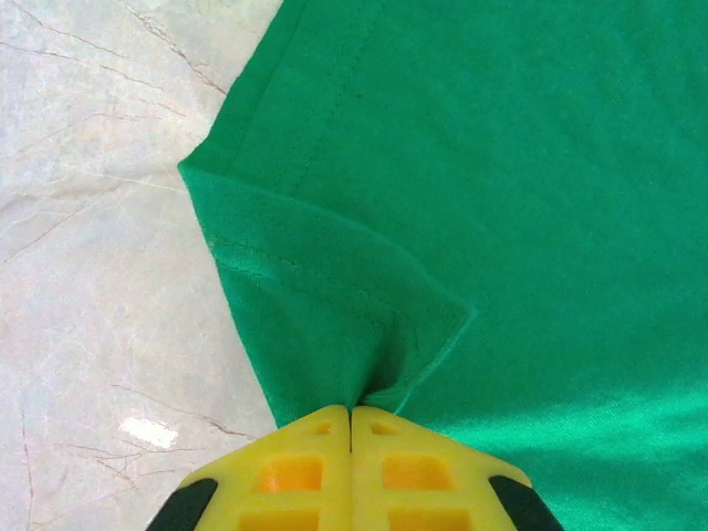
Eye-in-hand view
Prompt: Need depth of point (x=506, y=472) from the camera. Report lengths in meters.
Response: 0.064 m

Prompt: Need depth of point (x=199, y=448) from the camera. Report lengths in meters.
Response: 0.137 m

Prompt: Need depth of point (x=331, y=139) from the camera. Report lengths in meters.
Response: 0.134 m

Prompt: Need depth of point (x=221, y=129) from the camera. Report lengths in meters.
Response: 0.131 m

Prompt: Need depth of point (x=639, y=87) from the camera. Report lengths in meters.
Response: 0.145 m

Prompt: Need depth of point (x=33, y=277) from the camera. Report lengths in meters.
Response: 0.129 m

